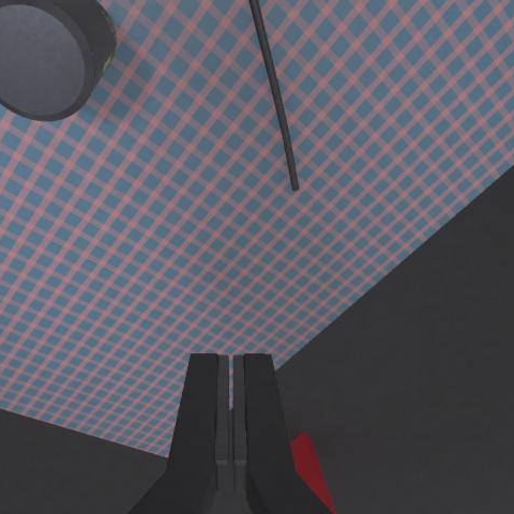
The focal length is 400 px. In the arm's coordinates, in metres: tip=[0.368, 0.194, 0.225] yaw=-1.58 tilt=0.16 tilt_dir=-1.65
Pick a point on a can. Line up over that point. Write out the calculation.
Can: at (42, 54)
Spot straight below the gripper: (176, 94)
Error right in the picture ≈ -0.061 m
Error up in the picture ≈ 0.047 m
Picture right, in the arm's axes = (cos(yaw), sin(yaw)) = (cos(-1.58), sin(-1.58)) = (-0.009, -1.000)
Picture up, in the arm's axes = (-sin(yaw), cos(yaw)) = (1.000, -0.009)
Move = error right × picture right + error up × picture up = -0.061 × (-0.009, -1.000) + 0.047 × (1.000, -0.009) = (0.048, 0.061) m
New position = tip + move = (0.368, 0.194) + (0.048, 0.061) = (0.416, 0.255) m
Length of the move = √(0.048² + 0.061²) = 0.078 m
Lined up before moving (within 0.02 m)? 0.078 ≥ 0.02, so no
